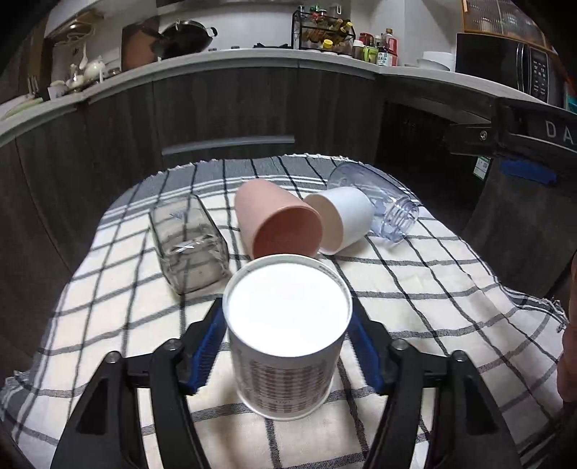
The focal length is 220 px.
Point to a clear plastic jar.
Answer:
(378, 205)

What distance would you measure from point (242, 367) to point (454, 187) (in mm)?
750

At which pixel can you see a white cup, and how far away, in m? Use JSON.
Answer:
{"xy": [342, 219], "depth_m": 0.203}

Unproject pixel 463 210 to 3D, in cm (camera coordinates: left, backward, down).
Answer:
(-54.6, -50.9, -10.5)

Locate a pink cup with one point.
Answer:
(277, 223)

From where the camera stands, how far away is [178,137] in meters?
0.774

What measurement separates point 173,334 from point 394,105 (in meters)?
1.037

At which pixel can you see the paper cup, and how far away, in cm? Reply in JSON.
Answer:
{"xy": [286, 339], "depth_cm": 7.2}

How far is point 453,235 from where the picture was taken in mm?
285

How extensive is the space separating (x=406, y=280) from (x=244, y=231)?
178 millimetres

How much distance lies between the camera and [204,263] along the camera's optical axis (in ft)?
0.598

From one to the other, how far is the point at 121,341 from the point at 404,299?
0.890ft

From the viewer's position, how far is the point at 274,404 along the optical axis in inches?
3.77

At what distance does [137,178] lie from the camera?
83.4cm

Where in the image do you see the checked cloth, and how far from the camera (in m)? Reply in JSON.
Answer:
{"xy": [415, 289], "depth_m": 0.204}

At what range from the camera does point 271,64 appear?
650 millimetres

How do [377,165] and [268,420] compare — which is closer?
[268,420]

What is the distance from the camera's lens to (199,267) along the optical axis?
18.1cm

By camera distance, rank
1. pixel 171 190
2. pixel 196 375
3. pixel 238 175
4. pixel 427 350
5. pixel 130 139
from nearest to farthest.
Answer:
pixel 196 375 → pixel 427 350 → pixel 171 190 → pixel 238 175 → pixel 130 139

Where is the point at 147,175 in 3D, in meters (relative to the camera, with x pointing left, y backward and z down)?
(0.636, -0.840, -0.321)

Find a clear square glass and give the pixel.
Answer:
(189, 241)

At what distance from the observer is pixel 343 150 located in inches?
37.57
